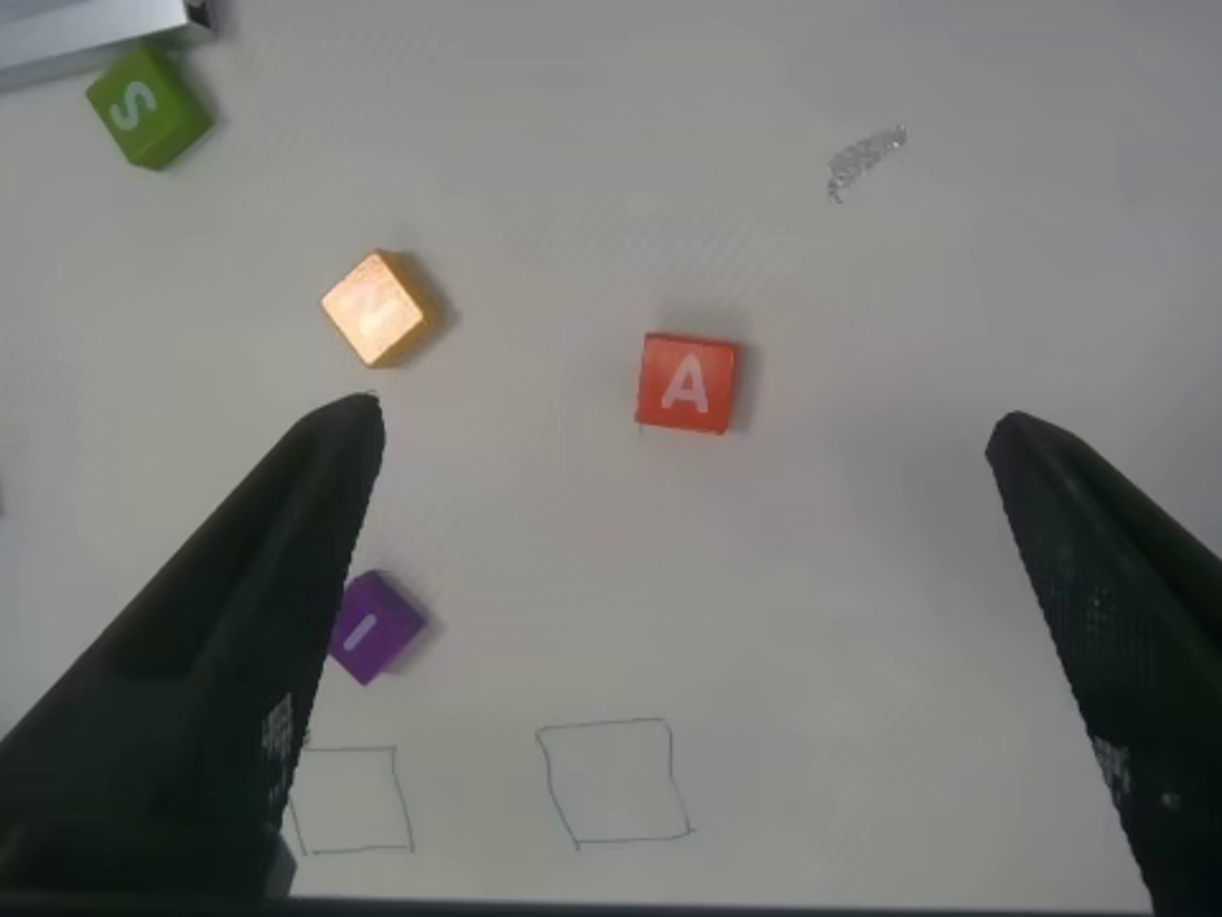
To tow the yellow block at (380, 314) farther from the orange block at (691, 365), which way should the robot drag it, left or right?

left

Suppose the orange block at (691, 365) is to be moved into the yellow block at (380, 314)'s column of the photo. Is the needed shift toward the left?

yes

